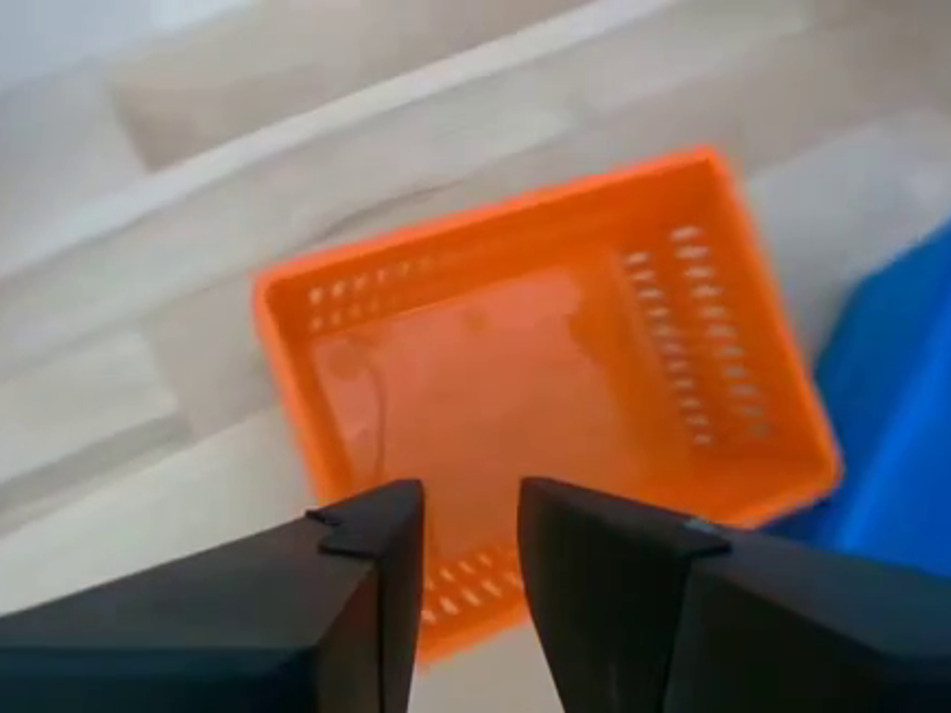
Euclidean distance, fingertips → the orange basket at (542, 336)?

approx. 6.8 in

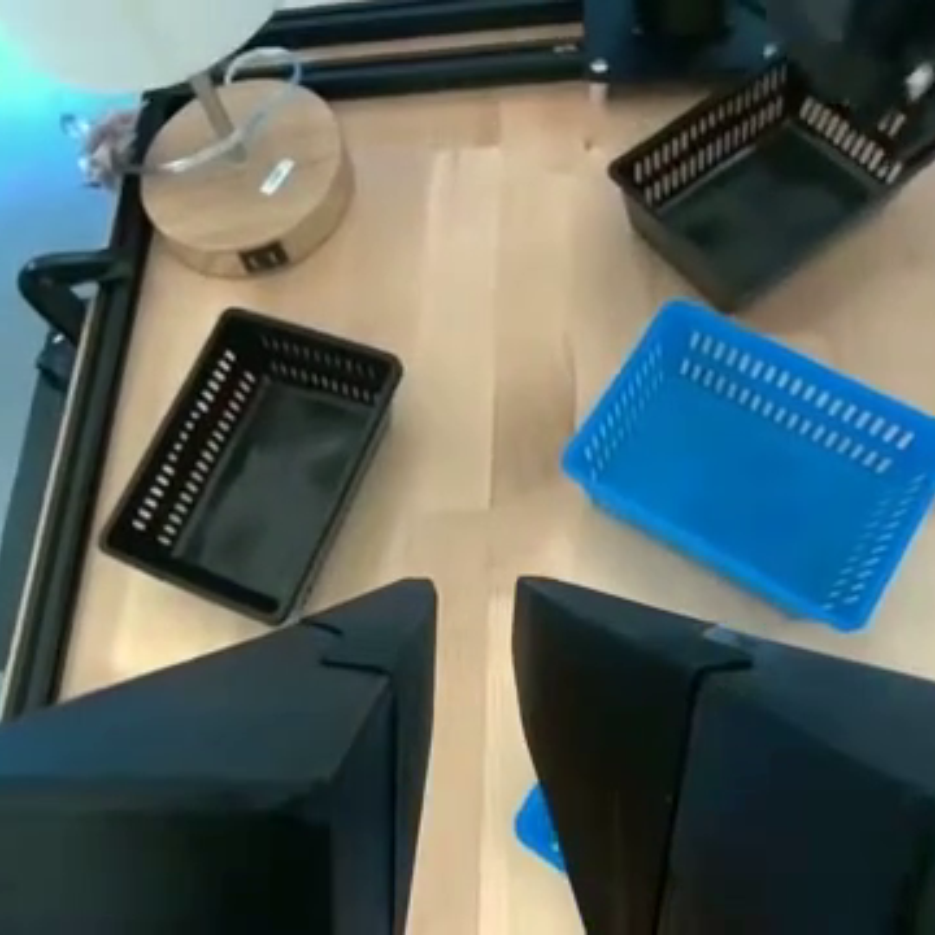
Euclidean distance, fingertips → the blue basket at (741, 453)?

approx. 15.4 in

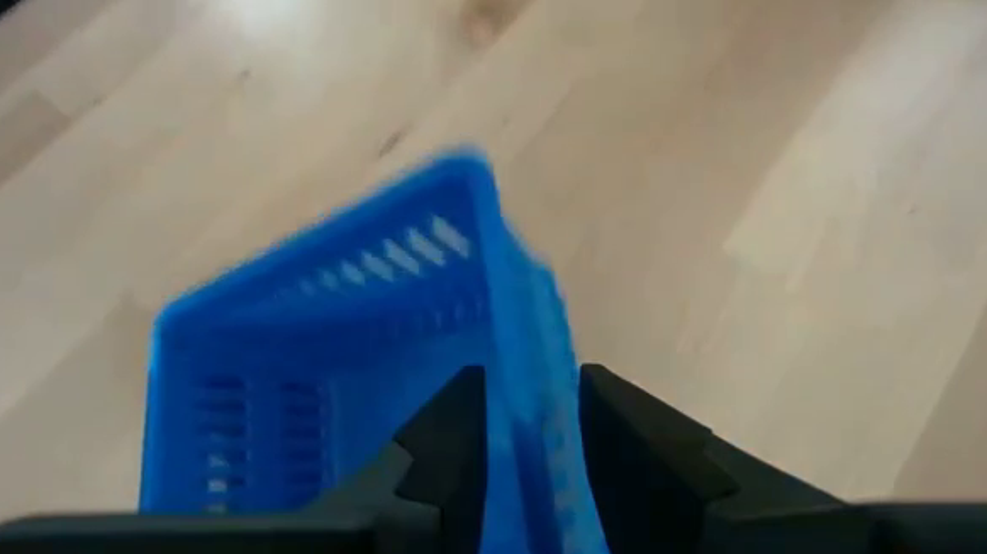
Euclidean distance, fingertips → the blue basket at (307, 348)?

approx. 4.3 in

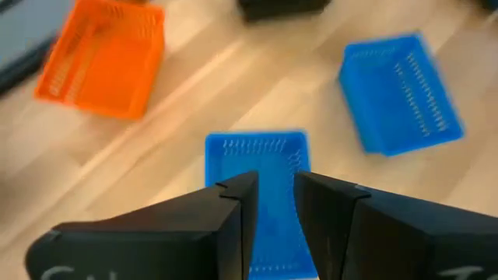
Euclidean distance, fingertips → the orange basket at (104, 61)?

approx. 14.1 in

